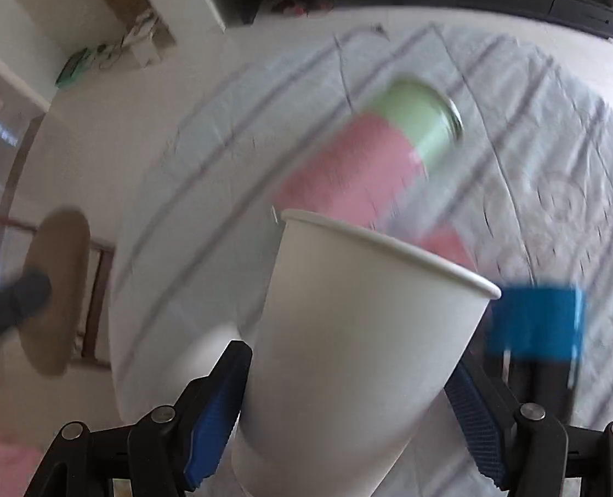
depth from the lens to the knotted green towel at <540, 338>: no knotted green towel in view
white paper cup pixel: <362, 363>
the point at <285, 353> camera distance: 81 mm
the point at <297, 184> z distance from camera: 198 mm
